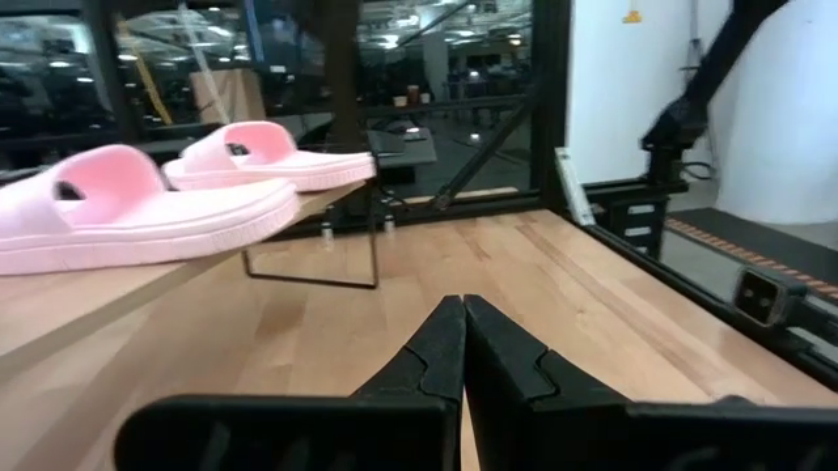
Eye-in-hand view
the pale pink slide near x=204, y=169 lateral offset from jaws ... 23.8 centimetres to the left
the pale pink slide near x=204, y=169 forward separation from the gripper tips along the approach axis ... 33.9 centimetres
